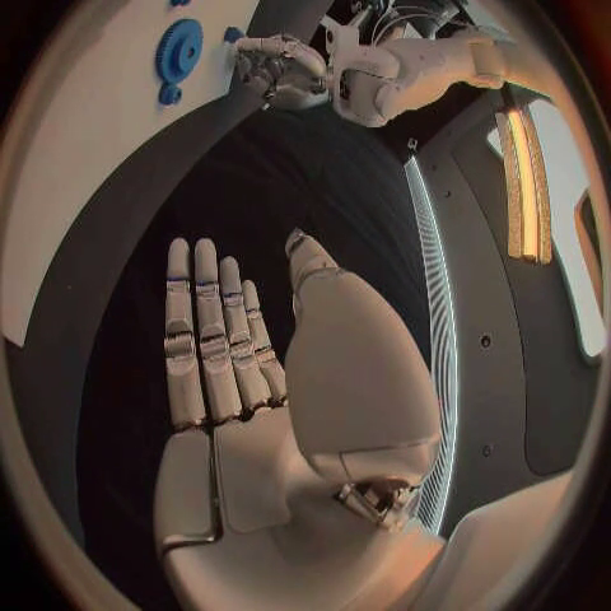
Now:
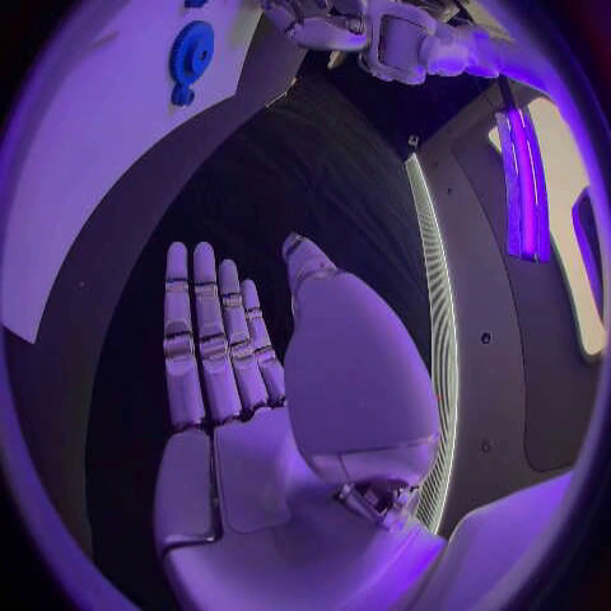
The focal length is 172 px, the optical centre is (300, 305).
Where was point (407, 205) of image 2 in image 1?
[406, 208]
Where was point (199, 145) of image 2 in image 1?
[191, 144]
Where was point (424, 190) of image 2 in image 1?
[423, 192]
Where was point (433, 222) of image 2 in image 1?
[432, 224]
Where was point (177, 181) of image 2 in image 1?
[168, 181]
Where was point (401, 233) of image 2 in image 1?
[400, 236]
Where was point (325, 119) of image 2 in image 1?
[323, 121]
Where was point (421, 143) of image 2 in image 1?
[421, 146]
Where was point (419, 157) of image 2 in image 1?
[418, 160]
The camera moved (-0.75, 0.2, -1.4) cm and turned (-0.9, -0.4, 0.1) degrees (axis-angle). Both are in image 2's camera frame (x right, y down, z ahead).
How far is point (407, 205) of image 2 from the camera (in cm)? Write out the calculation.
Same point in image 1: (406, 208)
Lens distortion: too large to triangulate
Depth by eye: about 150.7 cm
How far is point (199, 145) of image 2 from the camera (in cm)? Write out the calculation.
Same point in image 1: (191, 144)
Lens distortion: too large to triangulate
Depth by eye: about 22.2 cm
